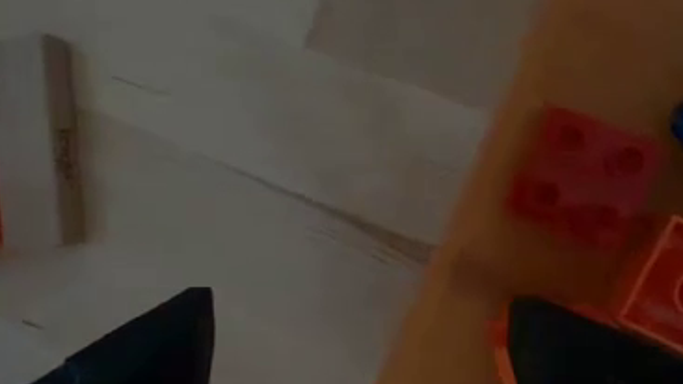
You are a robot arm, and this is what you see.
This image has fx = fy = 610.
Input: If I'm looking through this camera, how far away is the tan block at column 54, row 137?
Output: 8.3 inches
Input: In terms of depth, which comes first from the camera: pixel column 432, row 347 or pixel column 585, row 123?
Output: pixel column 585, row 123
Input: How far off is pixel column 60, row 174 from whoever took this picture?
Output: 8.3 inches
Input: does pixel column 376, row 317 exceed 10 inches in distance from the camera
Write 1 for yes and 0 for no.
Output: 0
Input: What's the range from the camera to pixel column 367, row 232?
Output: 7.9 inches
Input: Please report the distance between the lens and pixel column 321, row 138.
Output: 8.0 inches
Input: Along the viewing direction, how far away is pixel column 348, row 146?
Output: 7.9 inches
